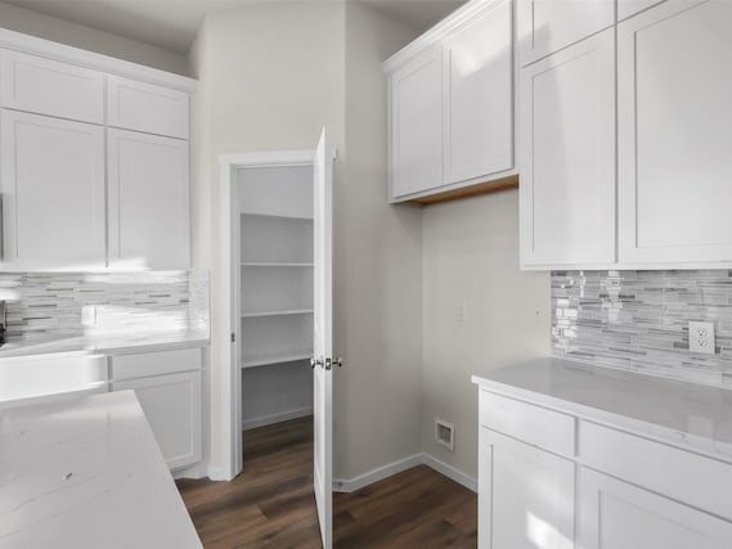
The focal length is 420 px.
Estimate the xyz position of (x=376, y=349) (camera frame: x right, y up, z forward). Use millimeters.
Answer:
(65, -472, 2644)

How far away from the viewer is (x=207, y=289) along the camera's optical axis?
2.72 metres

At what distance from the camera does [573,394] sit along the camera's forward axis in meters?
1.49

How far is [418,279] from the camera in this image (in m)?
2.83

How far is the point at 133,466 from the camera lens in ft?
2.96

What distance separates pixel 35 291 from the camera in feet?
8.57

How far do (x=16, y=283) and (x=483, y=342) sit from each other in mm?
2874

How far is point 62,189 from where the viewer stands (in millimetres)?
2442

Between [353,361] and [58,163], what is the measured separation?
6.88 feet

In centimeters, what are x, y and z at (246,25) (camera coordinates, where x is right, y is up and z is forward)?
(-76, 159, 265)

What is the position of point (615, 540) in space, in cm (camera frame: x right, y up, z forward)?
(77, -83, 131)

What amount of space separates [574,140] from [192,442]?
2653mm

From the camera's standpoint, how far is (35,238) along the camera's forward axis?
2.37 metres

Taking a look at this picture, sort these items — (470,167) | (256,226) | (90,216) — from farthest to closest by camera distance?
(256,226)
(90,216)
(470,167)

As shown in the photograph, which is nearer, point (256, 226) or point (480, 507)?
point (480, 507)

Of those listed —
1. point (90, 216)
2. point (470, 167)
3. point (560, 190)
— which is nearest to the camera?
point (560, 190)

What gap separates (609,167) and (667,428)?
921mm

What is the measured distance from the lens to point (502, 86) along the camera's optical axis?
6.42 ft

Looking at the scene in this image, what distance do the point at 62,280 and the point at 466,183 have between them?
2.60m

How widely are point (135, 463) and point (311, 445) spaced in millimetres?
2467

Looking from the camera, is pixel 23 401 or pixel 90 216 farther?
pixel 90 216

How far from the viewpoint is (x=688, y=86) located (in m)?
1.38
